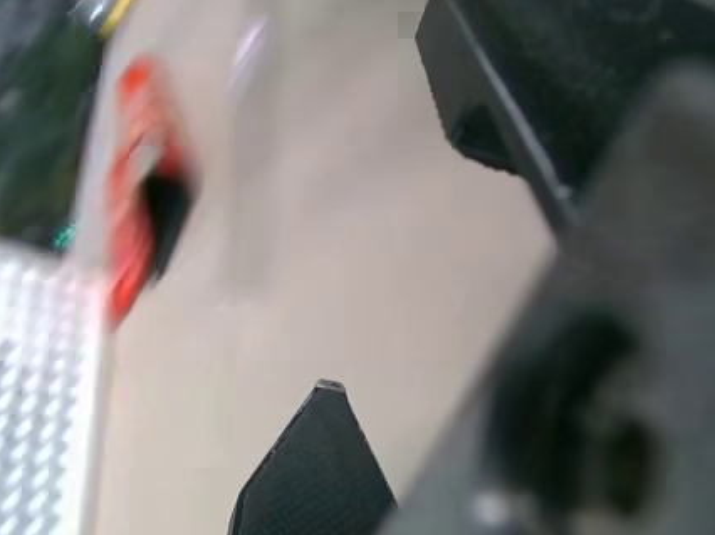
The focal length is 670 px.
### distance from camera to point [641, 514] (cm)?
Roughly 3.5 cm

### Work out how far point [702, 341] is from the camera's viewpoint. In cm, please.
Roughly 3.2 cm

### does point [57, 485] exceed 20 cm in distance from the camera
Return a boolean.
True

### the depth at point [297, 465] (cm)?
Roughly 9.6 cm

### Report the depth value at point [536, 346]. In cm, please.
Roughly 3.6 cm

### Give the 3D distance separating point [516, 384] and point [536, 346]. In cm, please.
Roughly 0.3 cm

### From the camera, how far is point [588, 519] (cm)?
Roughly 3.7 cm

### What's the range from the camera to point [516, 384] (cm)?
Roughly 3.7 cm

